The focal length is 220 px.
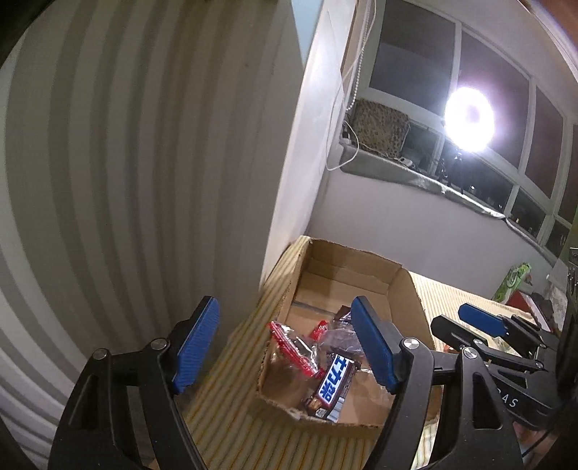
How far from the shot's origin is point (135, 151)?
0.545 ft

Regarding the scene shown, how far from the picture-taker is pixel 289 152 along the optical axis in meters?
0.191

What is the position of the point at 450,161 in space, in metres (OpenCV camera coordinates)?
(0.681, -0.312, 0.725)

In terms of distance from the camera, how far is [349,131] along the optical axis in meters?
1.282

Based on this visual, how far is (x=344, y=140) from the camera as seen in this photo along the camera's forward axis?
1.038 metres

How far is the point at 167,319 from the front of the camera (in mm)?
306

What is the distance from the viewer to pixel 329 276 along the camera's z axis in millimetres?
350

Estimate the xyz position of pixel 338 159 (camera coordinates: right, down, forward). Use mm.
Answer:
(182, -274, 767)

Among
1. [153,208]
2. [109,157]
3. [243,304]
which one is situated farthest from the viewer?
[243,304]

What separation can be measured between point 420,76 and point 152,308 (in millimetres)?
1823

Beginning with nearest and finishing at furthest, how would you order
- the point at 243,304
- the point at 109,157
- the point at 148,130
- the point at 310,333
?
the point at 109,157 → the point at 148,130 → the point at 310,333 → the point at 243,304

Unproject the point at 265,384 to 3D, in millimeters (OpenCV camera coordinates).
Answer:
(-21, 140, 175)

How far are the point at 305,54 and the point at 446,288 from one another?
1.670 ft

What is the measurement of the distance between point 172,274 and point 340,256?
252 mm

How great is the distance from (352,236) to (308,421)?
0.804m

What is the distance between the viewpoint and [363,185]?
0.781 m

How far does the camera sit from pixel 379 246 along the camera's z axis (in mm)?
858

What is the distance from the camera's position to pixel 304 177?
38.6cm

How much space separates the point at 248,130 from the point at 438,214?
2.746 ft

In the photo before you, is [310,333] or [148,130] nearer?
[148,130]

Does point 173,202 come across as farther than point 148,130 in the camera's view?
Yes

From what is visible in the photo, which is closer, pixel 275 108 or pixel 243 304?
pixel 275 108

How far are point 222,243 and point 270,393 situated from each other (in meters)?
0.165
